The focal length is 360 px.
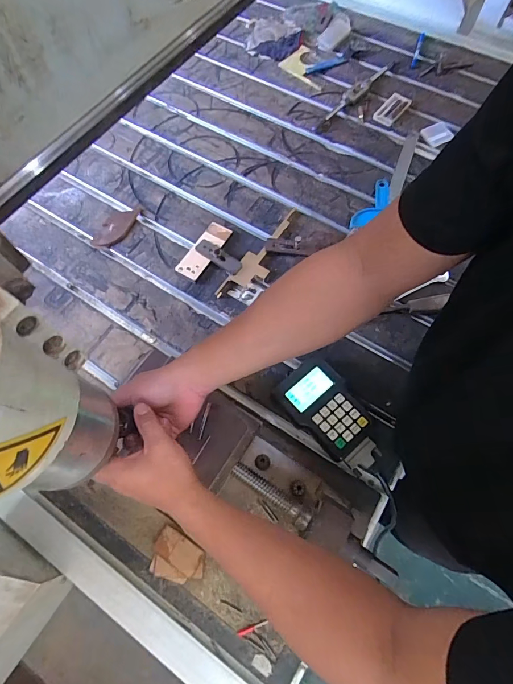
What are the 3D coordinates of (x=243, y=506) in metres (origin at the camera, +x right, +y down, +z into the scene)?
(-0.017, 0.217, 0.476)

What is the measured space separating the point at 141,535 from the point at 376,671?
37.2 centimetres

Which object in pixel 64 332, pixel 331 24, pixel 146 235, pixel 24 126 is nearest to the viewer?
pixel 24 126

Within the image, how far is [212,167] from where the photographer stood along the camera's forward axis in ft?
2.559

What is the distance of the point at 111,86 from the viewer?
38.8 cm

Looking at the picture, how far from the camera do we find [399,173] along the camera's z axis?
0.773m

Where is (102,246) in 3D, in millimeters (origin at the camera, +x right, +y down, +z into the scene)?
(-304, -188, 717)

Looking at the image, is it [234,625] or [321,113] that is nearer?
[234,625]

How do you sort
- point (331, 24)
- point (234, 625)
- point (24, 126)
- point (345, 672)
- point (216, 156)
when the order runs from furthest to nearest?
point (331, 24) → point (216, 156) → point (234, 625) → point (24, 126) → point (345, 672)

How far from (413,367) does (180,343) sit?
40.4 centimetres

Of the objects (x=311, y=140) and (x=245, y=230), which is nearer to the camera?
(x=245, y=230)

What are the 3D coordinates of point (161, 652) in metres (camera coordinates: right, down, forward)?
(-0.125, 0.409, 0.477)

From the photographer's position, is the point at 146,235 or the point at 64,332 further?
the point at 146,235

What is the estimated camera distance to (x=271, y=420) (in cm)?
59.1

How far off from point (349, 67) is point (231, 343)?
2.954 feet

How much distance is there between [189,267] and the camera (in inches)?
26.88

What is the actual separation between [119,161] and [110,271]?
0.933 ft

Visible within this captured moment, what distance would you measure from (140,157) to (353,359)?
0.642 m

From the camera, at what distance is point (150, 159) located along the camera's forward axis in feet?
2.639

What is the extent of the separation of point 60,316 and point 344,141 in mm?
711

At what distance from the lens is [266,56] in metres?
0.924

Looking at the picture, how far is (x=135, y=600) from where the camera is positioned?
507 mm

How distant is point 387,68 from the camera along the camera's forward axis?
902 mm
